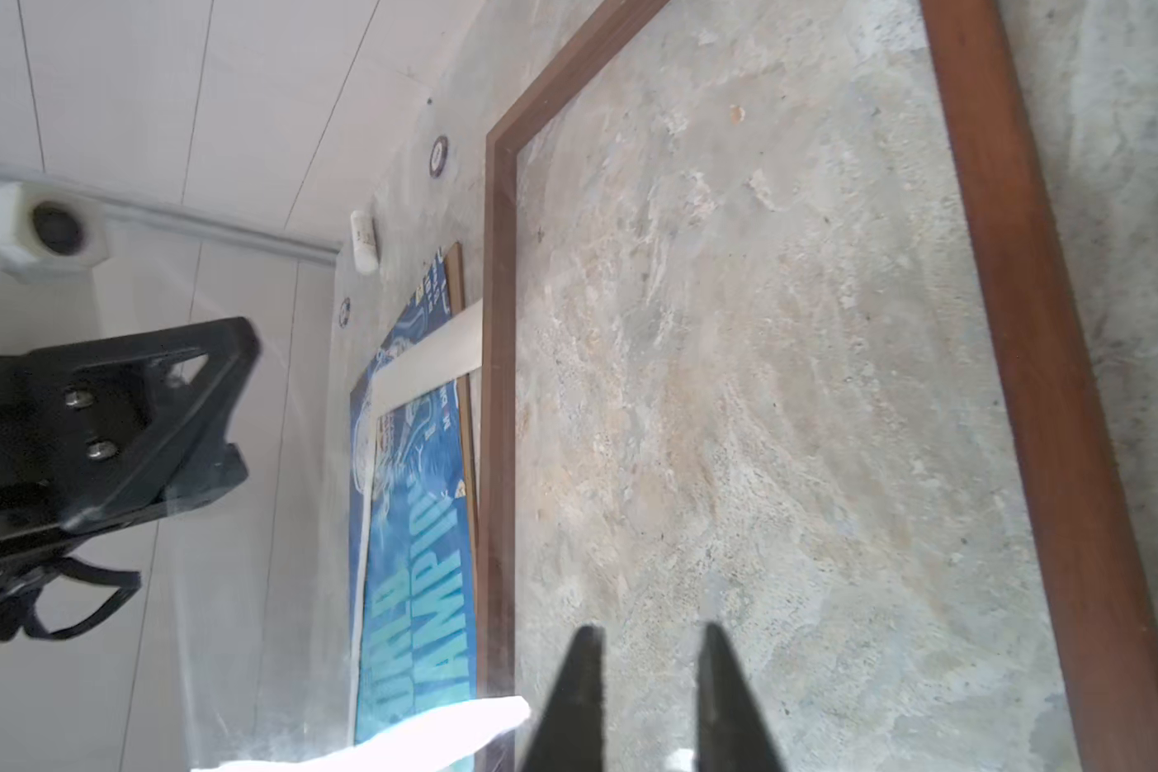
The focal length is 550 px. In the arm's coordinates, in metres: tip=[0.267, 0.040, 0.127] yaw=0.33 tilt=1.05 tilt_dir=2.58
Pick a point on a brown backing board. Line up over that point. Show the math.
Brown backing board: pixel (1108, 639)
Going straight down, the gripper lands at: (936, 590)
Gap right in the picture ≈ 0.042 m
Gap up in the picture ≈ -0.006 m
Picture right, in the arm's axes = (cos(yaw), sin(yaw)) = (cos(0.33), sin(0.33)) = (0.946, 0.324)
Picture up, in the arm's axes = (-sin(yaw), cos(yaw)) = (-0.324, 0.946)
Move = gap right · picture right + gap up · picture up = 0.042 · (0.946, 0.324) + (-0.006) · (-0.324, 0.946) = (0.042, 0.008) m
Target = tip + move = (0.267, 0.040) + (0.042, 0.008) = (0.309, 0.048) m
Length of the move = √(0.042² + 0.008²) = 0.043 m
Lined up already (within 0.02 m)? 0.043 ≥ 0.02, so no
